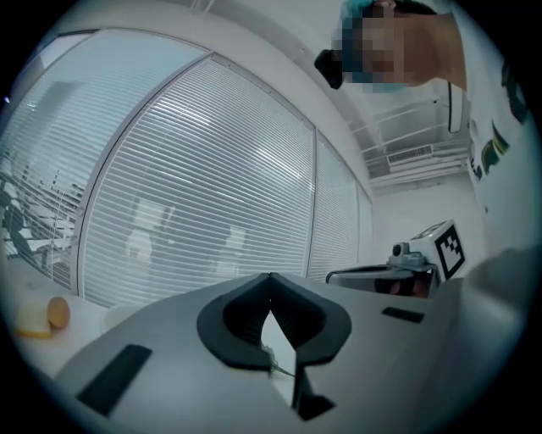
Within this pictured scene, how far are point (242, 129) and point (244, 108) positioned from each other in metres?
0.170

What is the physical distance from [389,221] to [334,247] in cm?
208.4

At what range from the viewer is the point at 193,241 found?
0.413 meters

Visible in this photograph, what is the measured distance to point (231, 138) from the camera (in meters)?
0.541

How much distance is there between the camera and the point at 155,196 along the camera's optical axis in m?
0.346

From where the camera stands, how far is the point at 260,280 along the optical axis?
9.1cm

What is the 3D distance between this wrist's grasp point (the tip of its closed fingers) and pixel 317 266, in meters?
0.831

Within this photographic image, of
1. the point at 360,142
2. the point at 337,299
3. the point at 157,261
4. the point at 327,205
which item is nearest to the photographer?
the point at 337,299

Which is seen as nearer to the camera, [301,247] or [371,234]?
[301,247]

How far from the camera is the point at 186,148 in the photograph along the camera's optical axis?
0.419 m

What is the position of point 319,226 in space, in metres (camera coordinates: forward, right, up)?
(0.873, 0.345, -0.083)

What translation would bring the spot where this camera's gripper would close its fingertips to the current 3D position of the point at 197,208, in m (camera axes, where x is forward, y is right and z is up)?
(0.325, -0.280, 0.079)

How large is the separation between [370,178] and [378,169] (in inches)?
12.14

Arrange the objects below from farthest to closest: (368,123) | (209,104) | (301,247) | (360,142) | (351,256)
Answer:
(360,142)
(368,123)
(351,256)
(301,247)
(209,104)

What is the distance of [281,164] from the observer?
0.714 meters

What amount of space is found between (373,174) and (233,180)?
122.47 inches

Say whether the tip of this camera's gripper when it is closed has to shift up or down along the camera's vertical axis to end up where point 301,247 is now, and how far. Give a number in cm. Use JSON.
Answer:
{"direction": "down", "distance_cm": 13.9}

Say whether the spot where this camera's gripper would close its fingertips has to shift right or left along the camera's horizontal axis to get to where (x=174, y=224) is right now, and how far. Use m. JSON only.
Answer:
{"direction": "left", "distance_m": 0.341}

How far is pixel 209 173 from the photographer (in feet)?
1.545

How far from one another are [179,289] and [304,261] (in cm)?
65.9

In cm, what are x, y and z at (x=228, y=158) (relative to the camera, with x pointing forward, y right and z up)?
(52.3, -19.0, 24.9)

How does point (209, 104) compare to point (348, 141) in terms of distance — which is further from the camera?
point (348, 141)

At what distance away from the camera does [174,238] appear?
0.374 meters

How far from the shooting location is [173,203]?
38.3cm

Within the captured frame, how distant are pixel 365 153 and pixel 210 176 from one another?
3.075m

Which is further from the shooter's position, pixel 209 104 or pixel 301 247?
pixel 301 247

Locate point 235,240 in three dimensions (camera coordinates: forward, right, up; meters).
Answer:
(0.508, -0.149, -0.104)
